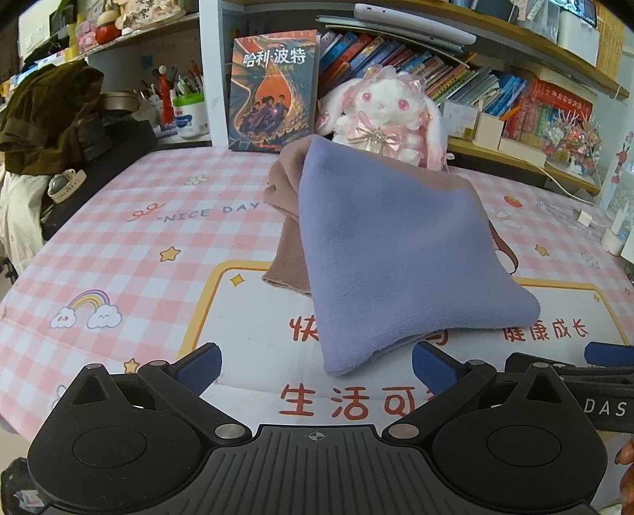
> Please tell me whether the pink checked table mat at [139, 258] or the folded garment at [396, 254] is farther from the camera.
the pink checked table mat
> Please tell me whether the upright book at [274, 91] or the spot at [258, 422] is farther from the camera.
the upright book at [274, 91]
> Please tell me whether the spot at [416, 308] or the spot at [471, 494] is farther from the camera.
the spot at [416, 308]
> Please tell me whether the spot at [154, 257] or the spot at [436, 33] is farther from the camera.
the spot at [436, 33]
